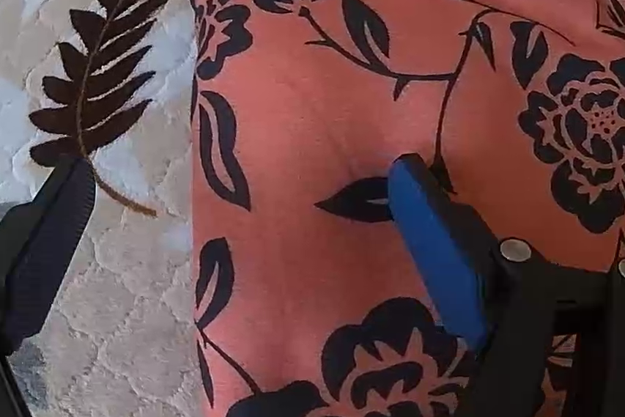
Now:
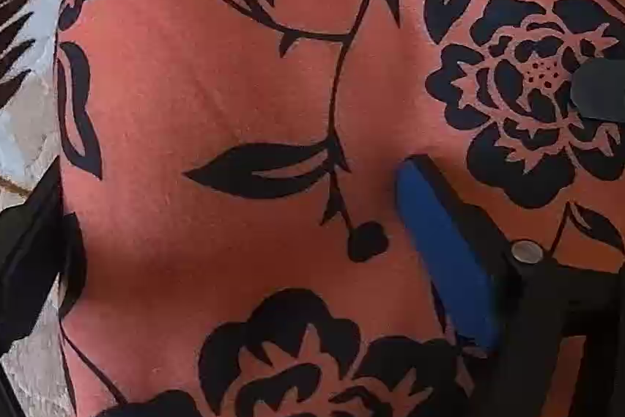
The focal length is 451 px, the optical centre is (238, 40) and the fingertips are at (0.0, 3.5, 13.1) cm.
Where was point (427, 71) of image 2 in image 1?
[518, 110]
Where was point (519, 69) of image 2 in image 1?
[584, 117]
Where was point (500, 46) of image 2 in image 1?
[570, 97]
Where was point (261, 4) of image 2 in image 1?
[378, 56]
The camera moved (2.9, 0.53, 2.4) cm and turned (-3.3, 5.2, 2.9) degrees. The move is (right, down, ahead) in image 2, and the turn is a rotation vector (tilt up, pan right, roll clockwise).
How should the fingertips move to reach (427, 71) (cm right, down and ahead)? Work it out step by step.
In image 1: (518, 110)
Lens distortion: too large to triangulate
Depth ≈ 11.5 cm
Right of the camera ≈ 5.2 cm
Down from the camera ≈ 0.8 cm
Offset = (right, down, depth) − fingertips = (5.2, 0.8, 11.5) − (0.0, 3.5, 13.1) = (5.2, -2.7, -1.6) cm
Would closing now pinch that exact spot? no
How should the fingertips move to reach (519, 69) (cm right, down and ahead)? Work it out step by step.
In image 1: (584, 117)
Lens distortion: too large to triangulate
Depth ≈ 11.1 cm
Right of the camera ≈ 8.1 cm
Down from the camera ≈ 0.9 cm
Offset = (right, down, depth) − fingertips = (8.1, 0.9, 11.1) − (0.0, 3.5, 13.1) = (8.1, -2.6, -2.0) cm
Would closing now pinch that exact spot? no
